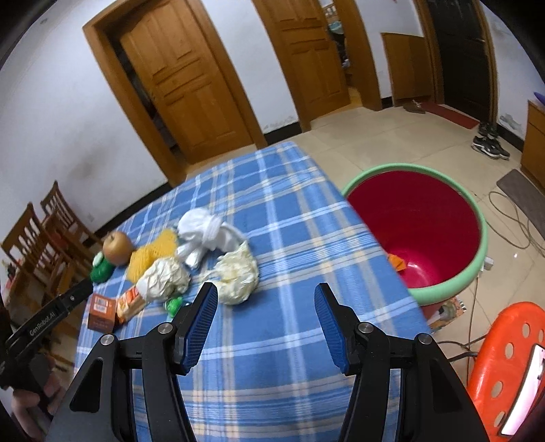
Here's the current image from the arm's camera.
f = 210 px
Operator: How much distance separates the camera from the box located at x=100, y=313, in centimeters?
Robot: 21.9 cm
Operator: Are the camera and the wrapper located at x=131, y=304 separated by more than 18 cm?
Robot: yep
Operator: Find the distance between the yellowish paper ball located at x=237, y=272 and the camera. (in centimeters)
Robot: 20.7 cm
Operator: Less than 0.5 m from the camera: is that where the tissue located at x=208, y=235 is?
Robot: yep
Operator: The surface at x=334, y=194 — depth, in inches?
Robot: 11.1 in
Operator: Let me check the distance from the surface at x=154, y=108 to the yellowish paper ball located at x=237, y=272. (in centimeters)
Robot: 248.0 cm
